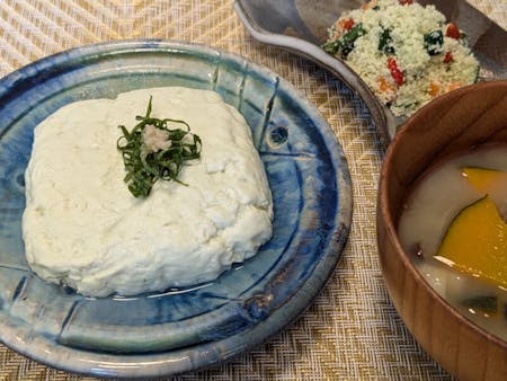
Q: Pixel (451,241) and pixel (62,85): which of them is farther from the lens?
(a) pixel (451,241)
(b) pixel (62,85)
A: b
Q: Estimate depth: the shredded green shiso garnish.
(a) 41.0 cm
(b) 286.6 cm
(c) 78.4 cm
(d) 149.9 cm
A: a
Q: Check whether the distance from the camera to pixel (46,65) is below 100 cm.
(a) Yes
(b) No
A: a
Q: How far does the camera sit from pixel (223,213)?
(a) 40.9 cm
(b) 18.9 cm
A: a
